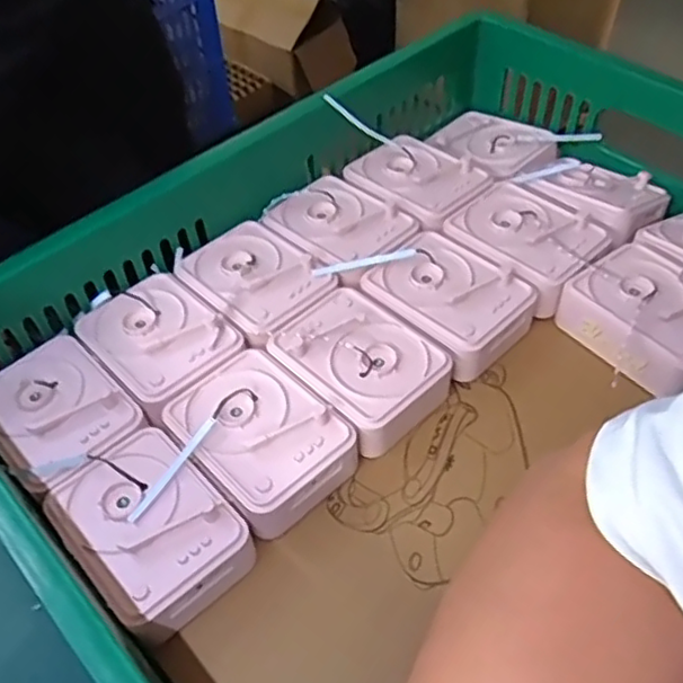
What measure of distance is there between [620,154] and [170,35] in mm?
796

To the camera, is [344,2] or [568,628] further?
[344,2]

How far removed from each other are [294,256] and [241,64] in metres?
1.514

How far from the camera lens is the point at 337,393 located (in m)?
0.513

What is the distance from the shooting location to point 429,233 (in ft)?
2.082

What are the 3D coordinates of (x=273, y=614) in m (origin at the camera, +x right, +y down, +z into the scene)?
(-0.045, 0.181, 0.447)

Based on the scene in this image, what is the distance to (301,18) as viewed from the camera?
189.0cm

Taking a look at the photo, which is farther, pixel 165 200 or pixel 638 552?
pixel 165 200

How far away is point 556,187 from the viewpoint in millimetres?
676

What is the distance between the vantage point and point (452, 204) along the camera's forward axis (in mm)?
650

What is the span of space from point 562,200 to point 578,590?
0.467 meters

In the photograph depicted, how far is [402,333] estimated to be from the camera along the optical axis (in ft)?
1.805

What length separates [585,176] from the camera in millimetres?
697

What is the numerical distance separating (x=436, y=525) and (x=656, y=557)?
0.228m

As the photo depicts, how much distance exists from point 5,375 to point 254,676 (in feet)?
0.994

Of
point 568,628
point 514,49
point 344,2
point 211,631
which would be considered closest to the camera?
point 568,628

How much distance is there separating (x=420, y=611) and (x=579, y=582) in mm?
192

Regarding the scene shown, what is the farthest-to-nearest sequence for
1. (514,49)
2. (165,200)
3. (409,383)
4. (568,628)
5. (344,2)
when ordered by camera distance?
(344,2), (514,49), (165,200), (409,383), (568,628)

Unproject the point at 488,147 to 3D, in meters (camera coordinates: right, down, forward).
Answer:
(0.154, -0.203, 0.747)

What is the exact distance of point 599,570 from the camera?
27.3cm

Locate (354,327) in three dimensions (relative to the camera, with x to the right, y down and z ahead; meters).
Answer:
(0.010, -0.010, 0.548)

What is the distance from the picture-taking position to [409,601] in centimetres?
44.7
